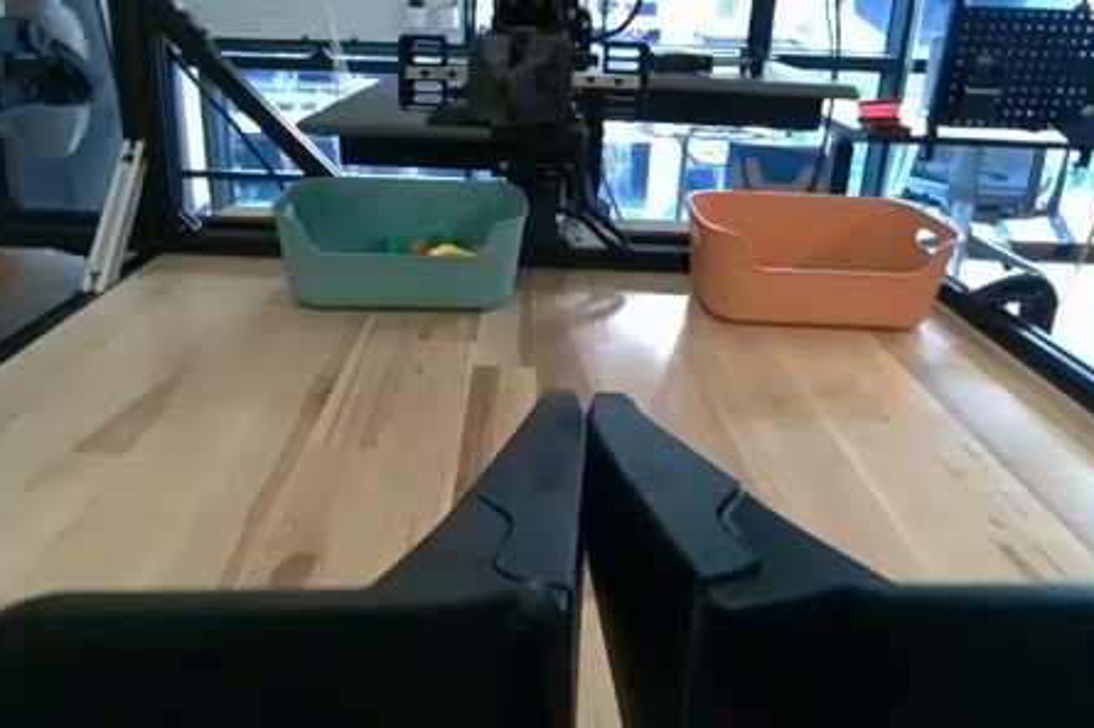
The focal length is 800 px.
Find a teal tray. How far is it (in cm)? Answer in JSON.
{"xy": [340, 215], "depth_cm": 72.4}
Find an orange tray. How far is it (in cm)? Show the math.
Location: (778, 284)
Edges: (691, 254), (947, 266)
Apparent size = sqrt((947 - 691)^2 + (266 - 254)^2) = 256 px
Physical size: about 19.3 cm
Depth = focal length * physical size / apparent size = 800 * 19.3 / 256 = 60.3 cm
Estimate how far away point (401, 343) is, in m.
0.587
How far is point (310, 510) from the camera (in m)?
0.393
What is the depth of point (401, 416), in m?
0.484
